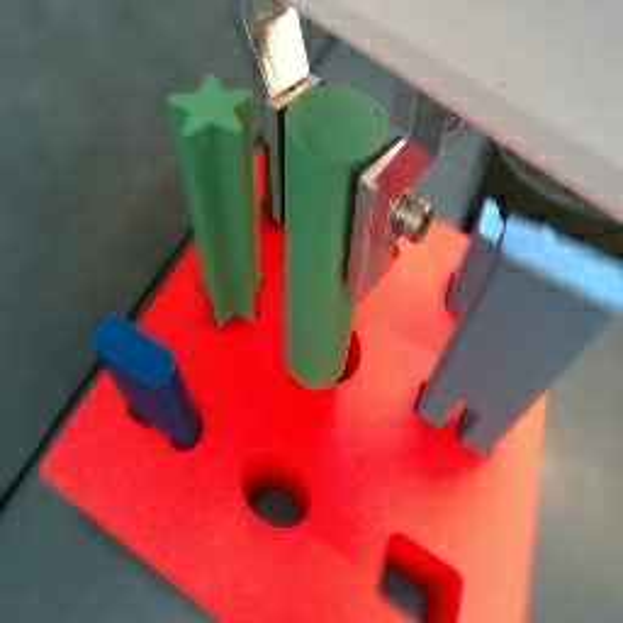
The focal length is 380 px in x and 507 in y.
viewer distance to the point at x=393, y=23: 73 mm.
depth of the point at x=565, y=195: 360 mm.
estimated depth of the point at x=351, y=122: 124 mm.
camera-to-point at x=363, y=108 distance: 127 mm.
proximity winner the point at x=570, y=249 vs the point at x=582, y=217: The point at x=570, y=249.
